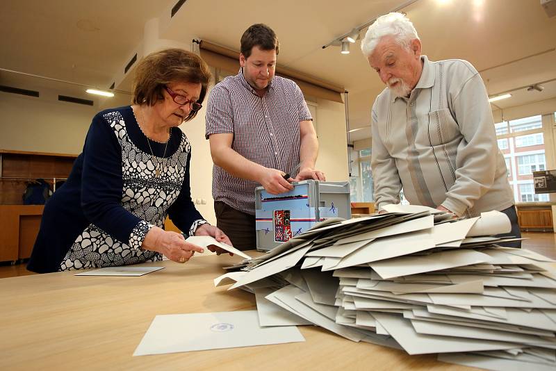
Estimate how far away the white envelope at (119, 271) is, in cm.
85.9
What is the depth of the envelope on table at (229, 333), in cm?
37.4
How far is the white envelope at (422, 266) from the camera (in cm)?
33.0
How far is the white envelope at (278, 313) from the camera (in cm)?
40.9
